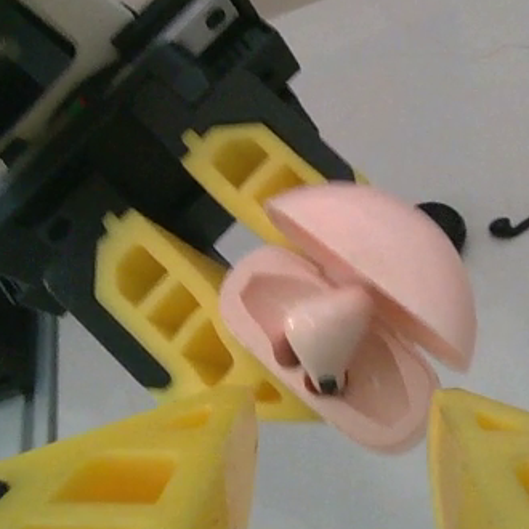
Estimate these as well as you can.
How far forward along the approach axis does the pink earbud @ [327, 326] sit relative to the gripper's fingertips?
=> 16 mm
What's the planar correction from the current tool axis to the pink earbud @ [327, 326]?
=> left by 2 mm and up by 4 mm
